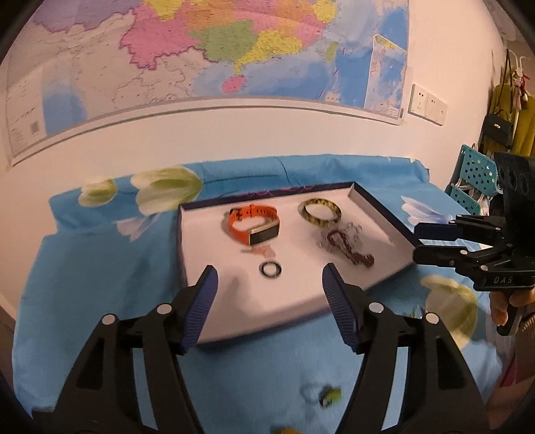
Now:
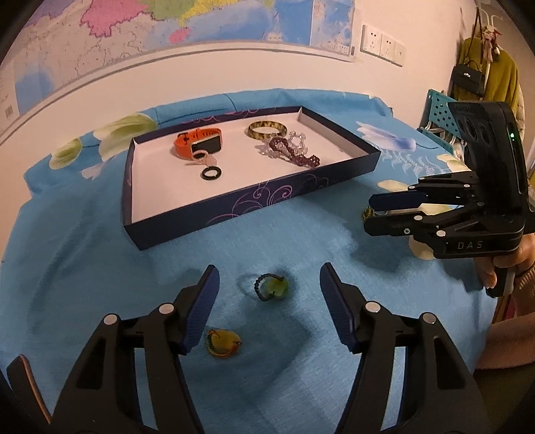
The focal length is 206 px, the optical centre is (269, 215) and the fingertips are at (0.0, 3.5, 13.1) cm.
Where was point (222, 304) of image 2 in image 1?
[287, 408]
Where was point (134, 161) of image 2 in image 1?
[182, 235]
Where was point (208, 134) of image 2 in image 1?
[263, 212]
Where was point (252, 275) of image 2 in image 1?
[314, 385]
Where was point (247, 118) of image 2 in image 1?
[302, 193]
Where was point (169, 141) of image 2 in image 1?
[219, 212]
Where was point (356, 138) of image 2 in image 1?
[404, 228]
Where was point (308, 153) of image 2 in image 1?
[363, 249]
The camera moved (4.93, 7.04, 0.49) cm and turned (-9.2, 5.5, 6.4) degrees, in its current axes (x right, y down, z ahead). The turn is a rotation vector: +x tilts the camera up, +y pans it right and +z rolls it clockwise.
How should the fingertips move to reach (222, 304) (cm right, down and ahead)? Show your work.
Match in image 1: (287, 408)
Lens distortion: too large to triangulate
Depth ≈ 12.6 cm
Right of the camera ≈ -3.1 cm
Down from the camera ≈ 6.0 cm
From the fingertips = (right, down, depth) − fingertips = (-3.1, 6.0, 12.6) − (0.0, 3.5, 13.1) = (-3.1, 2.5, -0.5) cm
If I closed now, would that point be between the fingertips? no
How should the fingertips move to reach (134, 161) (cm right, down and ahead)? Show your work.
Match in image 1: (182, 235)
Lens distortion: too large to triangulate
Depth ≈ 22.5 cm
Right of the camera ≈ -17.9 cm
Down from the camera ≈ -7.1 cm
From the fingertips = (right, down, depth) − fingertips = (-17.9, -7.1, 22.5) − (0.0, 3.5, 13.1) = (-17.9, -10.6, 9.4) cm
If I closed now, would that point be between the fingertips? no
